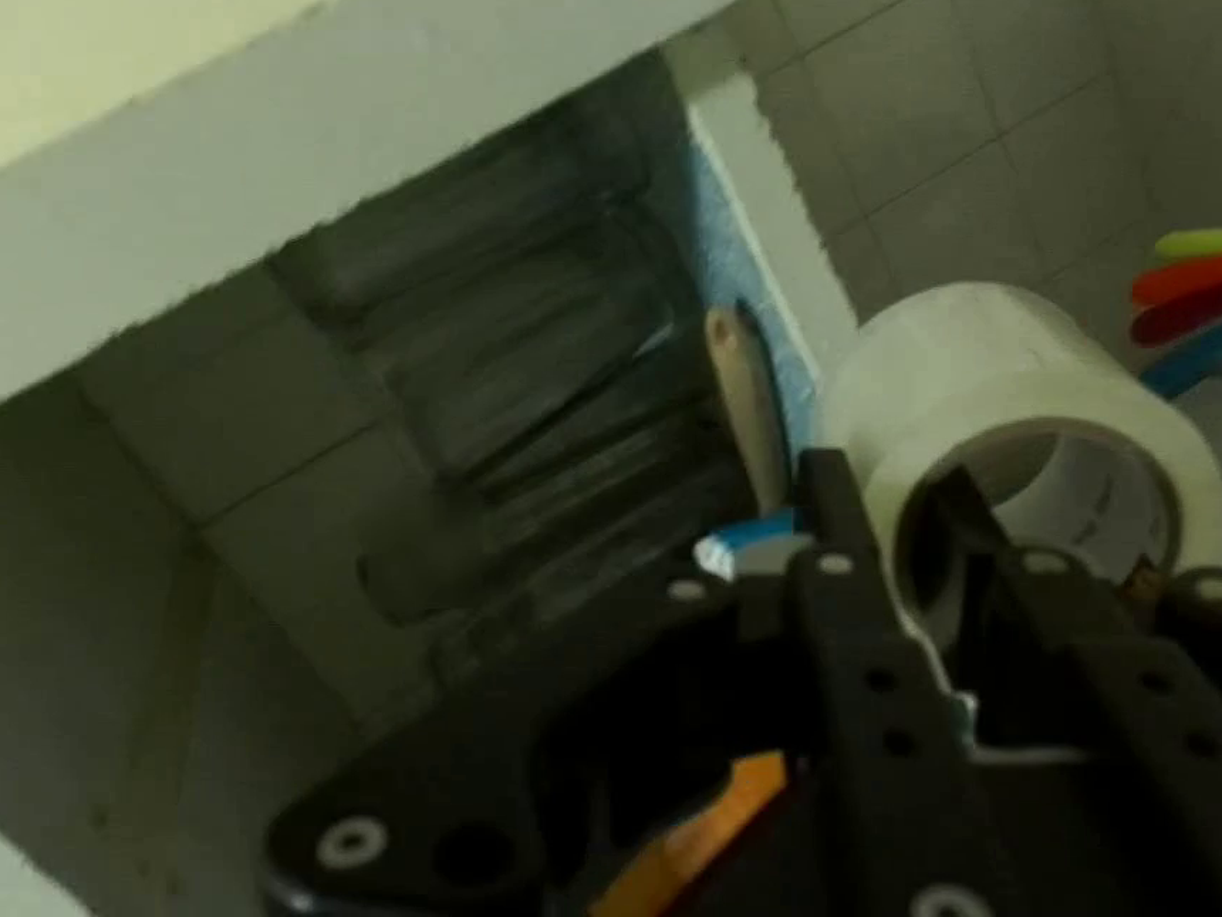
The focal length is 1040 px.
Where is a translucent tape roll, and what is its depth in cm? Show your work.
Location: (978, 385)
Edges: (862, 489), (1160, 399)
Apparent size = √((1160 − 862)² + (489 − 399)²) = 311 px
Actual size ≈ 4.5 cm
Distance from the camera = focal length × actual size / apparent size = 1040 × 4.5 / 311 = 15.0 cm
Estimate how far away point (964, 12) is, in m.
0.639
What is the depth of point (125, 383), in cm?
53.6
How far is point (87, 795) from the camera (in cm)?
35.7
